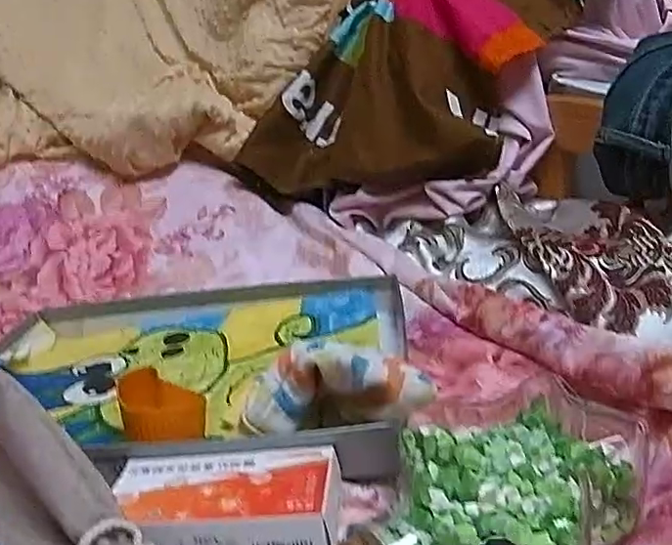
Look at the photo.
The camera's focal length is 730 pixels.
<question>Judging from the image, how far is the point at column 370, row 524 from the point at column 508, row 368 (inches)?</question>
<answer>8.2</answer>
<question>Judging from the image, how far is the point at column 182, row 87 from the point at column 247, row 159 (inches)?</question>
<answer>5.5</answer>
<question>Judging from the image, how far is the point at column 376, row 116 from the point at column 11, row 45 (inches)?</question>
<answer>21.2</answer>
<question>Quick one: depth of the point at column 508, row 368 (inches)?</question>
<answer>19.6</answer>
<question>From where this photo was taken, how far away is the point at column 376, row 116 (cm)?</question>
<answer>74.8</answer>
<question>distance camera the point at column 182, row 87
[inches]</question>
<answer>33.7</answer>
